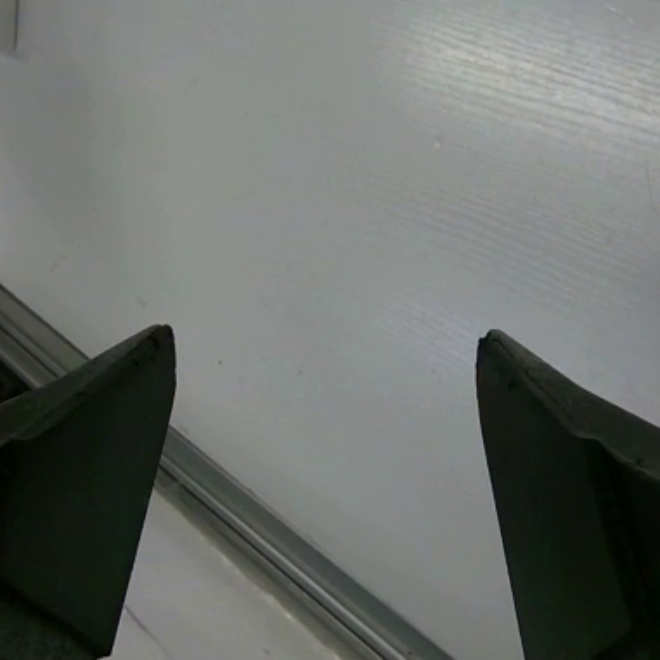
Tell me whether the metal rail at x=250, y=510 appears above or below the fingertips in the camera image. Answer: Below.
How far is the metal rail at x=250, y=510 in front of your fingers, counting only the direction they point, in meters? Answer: Around 0.092 m.
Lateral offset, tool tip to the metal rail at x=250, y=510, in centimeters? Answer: Left 6.6 cm.
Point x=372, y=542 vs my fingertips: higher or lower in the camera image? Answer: Lower.
